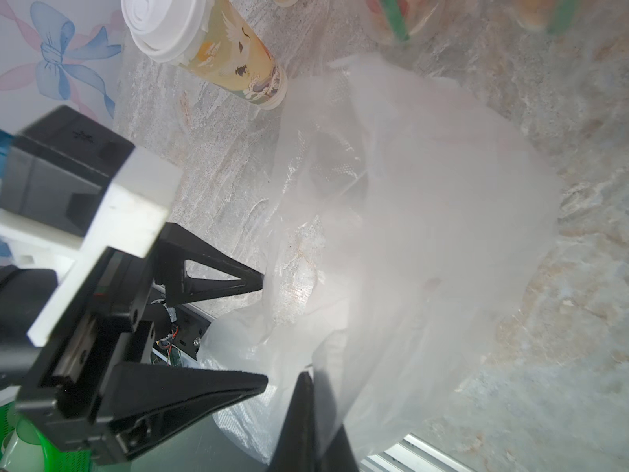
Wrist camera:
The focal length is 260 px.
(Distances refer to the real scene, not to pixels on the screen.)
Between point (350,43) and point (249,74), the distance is 0.135 m.
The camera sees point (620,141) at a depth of 0.239 m.
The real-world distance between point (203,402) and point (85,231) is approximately 0.103 m.
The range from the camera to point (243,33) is 0.277 m.
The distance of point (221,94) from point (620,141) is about 0.484 m.
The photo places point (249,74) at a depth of 0.304 m.
